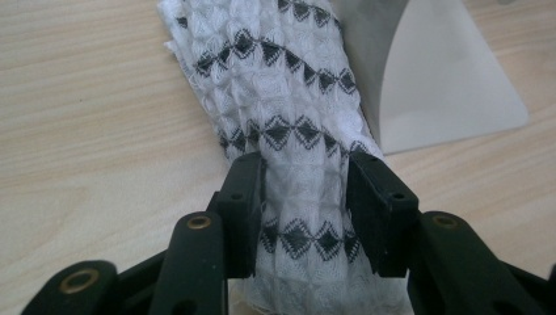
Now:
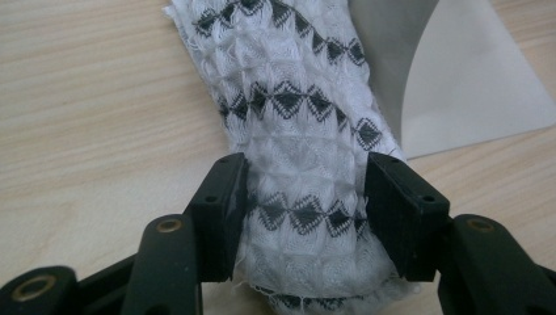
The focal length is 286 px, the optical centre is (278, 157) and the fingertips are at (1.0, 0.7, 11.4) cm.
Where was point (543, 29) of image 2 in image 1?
[518, 38]
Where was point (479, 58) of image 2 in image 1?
[456, 64]
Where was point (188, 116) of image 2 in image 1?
[189, 113]
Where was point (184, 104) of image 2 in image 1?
[186, 102]
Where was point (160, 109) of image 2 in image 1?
[165, 107]
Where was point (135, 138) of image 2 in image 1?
[142, 132]
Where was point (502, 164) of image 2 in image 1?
[475, 160]
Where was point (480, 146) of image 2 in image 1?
[455, 143]
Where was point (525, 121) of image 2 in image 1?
[497, 121]
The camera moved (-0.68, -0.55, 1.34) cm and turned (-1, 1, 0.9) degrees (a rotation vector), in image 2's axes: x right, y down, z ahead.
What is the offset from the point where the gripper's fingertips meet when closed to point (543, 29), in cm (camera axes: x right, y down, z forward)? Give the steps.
Same point in image 1: (518, 38)
Lens distortion: small
With the camera's turn undone = (518, 38) rotated by (1, -1, -0.9) degrees = (509, 30)
Disparity in x = 509 − 543 = -34 px
Pixels from centre = 509 − 278 = 231 px
Depth = (focal length × move right − pixels from centre × move ahead) ÷ disparity = (286 × (-0.68) − 231 × 1.34) ÷ (-34) = (-194.48 − 309.54) ÷ (-34) = -504.02 ÷ (-34) = 14.8 cm
Right of the camera = (x − centre x) × depth ÷ focal length = (543 − 278) × 14.8 ÷ 286 = 13.7 cm
Down from the camera = (y − centre y) × depth ÷ focal length = (29 − 157) × 14.8 ÷ 286 = -6.6 cm
Offset = (right, down, depth) − fingertips = (13.7, -6.6, 14.8) − (1.0, 0.7, 11.4) = (12.7, -7.3, 3.4) cm
Is that point where the fingertips would close? no
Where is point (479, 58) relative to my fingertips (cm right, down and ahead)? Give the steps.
Same point in image 1: (456, 64)
Lens distortion: small
With the camera's turn undone = (456, 64) rotated by (1, -1, -0.9) degrees = (449, 57)
Disparity in x = 449 − 479 = -30 px
Pixels from centre = 449 − 278 = 171 px
Depth = (focal length × move right − pixels from centre × move ahead) ÷ disparity = (286 × (-0.68) − 171 × 1.34) ÷ (-30) = (-194.48 − 229.14) ÷ (-30) = -423.62 ÷ (-30) = 14.1 cm
Right of the camera = (x − centre x) × depth ÷ focal length = (479 − 278) × 14.1 ÷ 286 = 9.9 cm
Down from the camera = (y − centre y) × depth ÷ focal length = (58 − 157) × 14.1 ÷ 286 = -4.9 cm
Offset = (right, down, depth) − fingertips = (9.9, -4.9, 14.1) − (1.0, 0.7, 11.4) = (8.9, -5.6, 2.7) cm
Is that point where the fingertips would close? no
